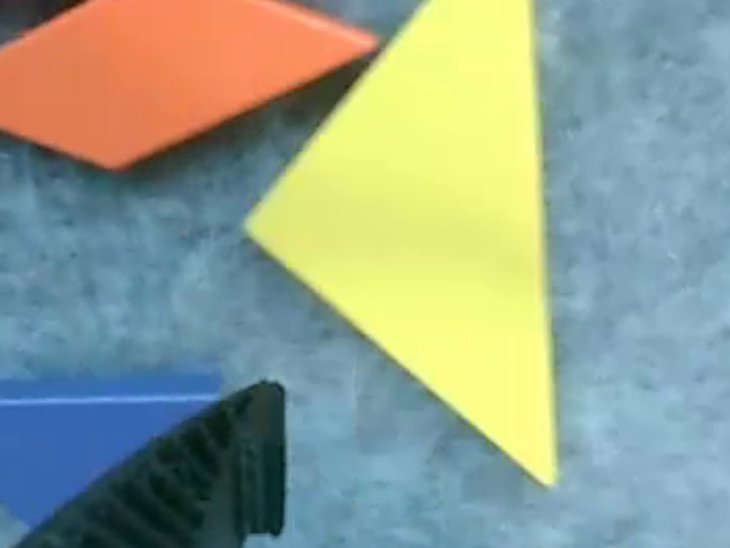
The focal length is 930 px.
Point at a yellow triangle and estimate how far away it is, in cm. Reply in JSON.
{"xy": [405, 214], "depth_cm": 15.2}
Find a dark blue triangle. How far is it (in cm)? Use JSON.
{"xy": [32, 443], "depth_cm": 16.9}
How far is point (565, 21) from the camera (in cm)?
15.1
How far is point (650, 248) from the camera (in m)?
0.160
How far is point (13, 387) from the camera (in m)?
0.171
